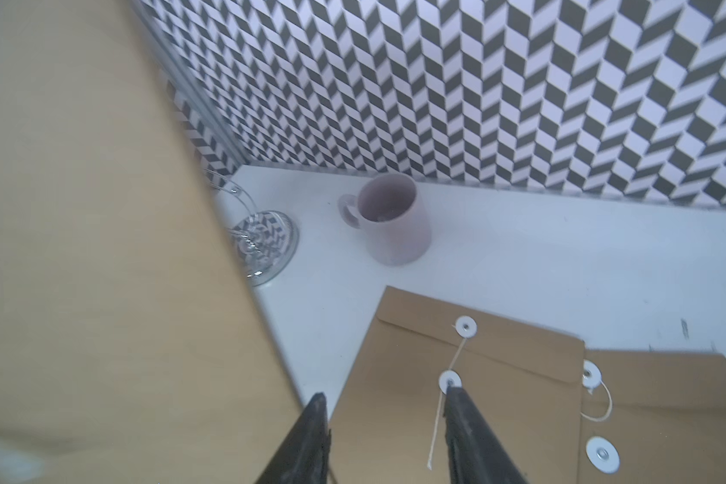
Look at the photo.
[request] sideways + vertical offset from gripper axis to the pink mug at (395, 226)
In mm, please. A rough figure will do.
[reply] Shift 29 mm to the right and 68 mm down.
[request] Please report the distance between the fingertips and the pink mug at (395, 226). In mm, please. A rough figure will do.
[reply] I estimate 289 mm.
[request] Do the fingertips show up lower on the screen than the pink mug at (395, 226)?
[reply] Yes.
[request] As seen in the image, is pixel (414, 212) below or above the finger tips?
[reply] Pixel (414, 212) appears above the finger tips in the image.
